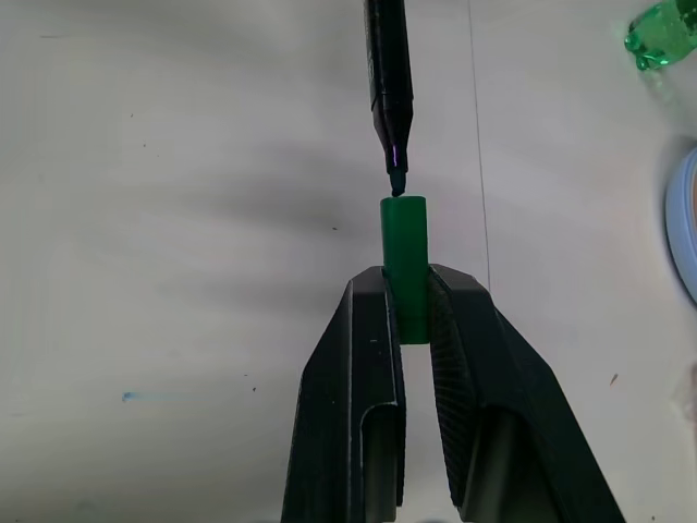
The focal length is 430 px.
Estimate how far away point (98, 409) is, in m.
0.160
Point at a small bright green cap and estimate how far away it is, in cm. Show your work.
Location: (403, 233)
Endpoints: (403, 196), (409, 343)
Apparent size = √((409 − 403)² + (343 − 196)²) = 147 px
Real size ≈ 3.3 cm
Depth = focal length × real size / apparent size = 430 × 3.3 / 147 = 9.7 cm
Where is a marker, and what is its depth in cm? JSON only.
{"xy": [390, 64], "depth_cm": 11.3}
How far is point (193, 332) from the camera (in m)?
0.183
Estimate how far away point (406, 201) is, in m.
0.097
